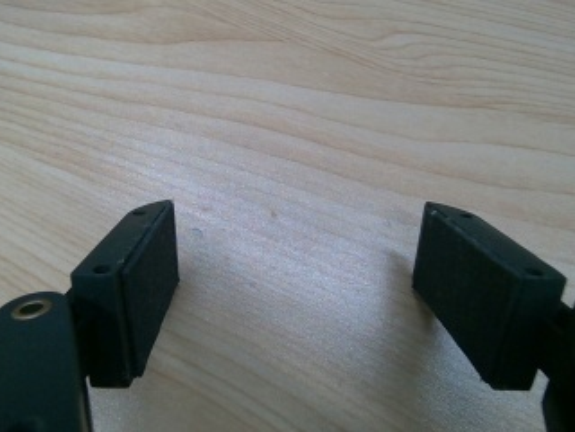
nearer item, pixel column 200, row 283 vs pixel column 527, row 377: pixel column 527, row 377
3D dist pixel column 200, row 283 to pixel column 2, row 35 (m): 0.13
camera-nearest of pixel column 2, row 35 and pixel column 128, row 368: pixel column 128, row 368
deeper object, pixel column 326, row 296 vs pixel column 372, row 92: pixel column 372, row 92
